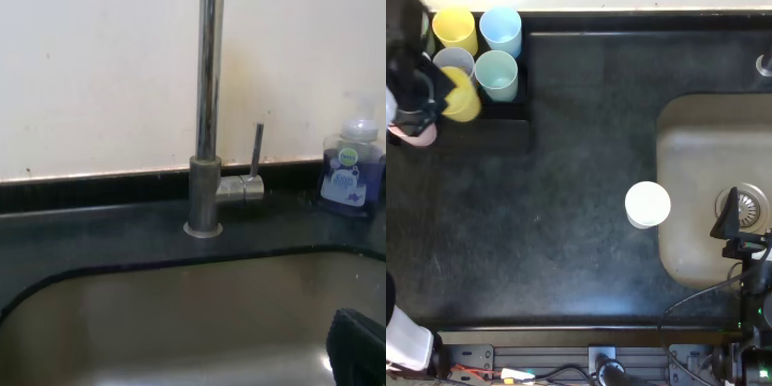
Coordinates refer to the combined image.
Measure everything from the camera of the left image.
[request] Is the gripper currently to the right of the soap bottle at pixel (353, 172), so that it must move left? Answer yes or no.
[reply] No
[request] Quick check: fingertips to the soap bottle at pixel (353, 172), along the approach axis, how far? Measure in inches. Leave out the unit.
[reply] 11.0
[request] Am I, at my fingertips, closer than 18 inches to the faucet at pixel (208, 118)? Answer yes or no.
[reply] Yes
